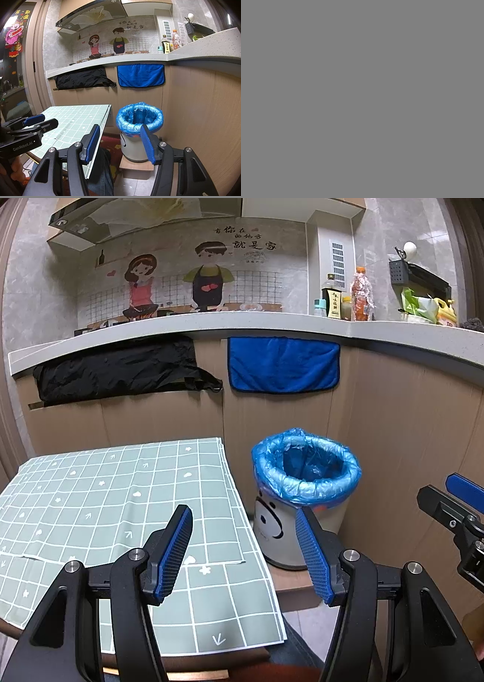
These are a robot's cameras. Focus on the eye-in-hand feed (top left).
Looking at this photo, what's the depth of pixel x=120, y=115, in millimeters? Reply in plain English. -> Along the camera's viewing axis, pixel x=120, y=115 is 471 mm out.
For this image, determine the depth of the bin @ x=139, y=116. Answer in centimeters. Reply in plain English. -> From the lens, the bin @ x=139, y=116 is about 56.2 cm away.
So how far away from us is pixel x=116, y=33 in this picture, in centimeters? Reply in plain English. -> Pixel x=116, y=33 has a depth from the camera of 101.1 cm.
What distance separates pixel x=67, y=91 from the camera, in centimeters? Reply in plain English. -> Along the camera's viewing axis, pixel x=67, y=91 is 89.4 cm out.
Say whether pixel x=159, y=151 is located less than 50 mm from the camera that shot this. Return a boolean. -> false
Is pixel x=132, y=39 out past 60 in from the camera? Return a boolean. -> false
